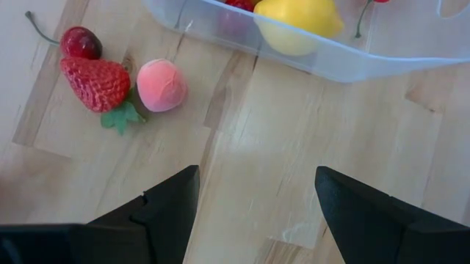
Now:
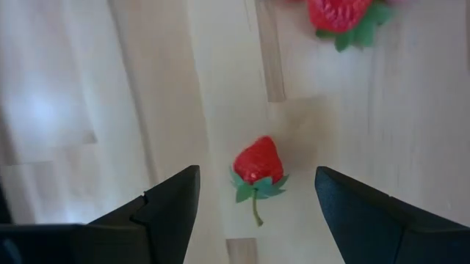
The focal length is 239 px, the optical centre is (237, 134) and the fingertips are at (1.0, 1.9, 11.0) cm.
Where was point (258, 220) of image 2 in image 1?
out of view
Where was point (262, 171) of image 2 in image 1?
out of view
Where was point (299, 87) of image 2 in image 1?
[51, 142]
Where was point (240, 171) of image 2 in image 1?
out of view
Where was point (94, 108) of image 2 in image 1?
out of view
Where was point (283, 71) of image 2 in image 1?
[43, 120]
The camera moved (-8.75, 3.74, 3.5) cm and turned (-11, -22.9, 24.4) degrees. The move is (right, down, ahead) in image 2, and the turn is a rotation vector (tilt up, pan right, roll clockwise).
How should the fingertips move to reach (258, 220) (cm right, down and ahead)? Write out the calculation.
In image 1: out of view, so can't triangulate
Estimated depth ≈ 17.3 cm
Right of the camera = (x - centre x) × depth / focal length = (258 - 237) × 17.3 / 239 = 1.5 cm
Down from the camera = (y - centre y) × depth / focal length = (220 - 134) × 17.3 / 239 = 6.2 cm
From the fingertips = (right, down, depth) - fingertips = (1.5, 6.2, 17.3) - (1.0, 1.9, 11.0) = (0.5, 4.3, 6.3) cm
Between the fingers? no
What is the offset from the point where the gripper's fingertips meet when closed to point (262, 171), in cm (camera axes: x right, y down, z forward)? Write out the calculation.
In image 1: out of view, so can't triangulate
Estimated depth ≈ 15.3 cm
Right of the camera = (x - centre x) × depth / focal length = (262 - 237) × 15.3 / 239 = 1.6 cm
Down from the camera = (y - centre y) × depth / focal length = (171 - 134) × 15.3 / 239 = 2.4 cm
From the fingertips = (right, down, depth) - fingertips = (1.6, 2.4, 15.3) - (1.0, 1.9, 11.0) = (0.6, 0.5, 4.3) cm
Between the fingers? no
